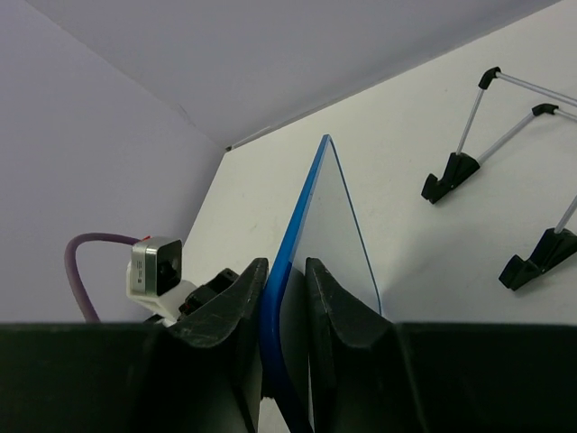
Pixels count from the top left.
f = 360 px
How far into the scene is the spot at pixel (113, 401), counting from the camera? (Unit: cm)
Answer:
about 2.9 cm
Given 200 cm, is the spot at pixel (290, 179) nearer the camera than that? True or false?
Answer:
true
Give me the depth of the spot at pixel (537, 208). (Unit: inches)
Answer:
about 14.0 in
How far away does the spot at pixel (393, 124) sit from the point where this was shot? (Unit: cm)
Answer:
about 58.5 cm
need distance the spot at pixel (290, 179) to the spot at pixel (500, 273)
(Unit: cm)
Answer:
about 45.6 cm
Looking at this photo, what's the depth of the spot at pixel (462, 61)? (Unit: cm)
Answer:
about 54.8 cm
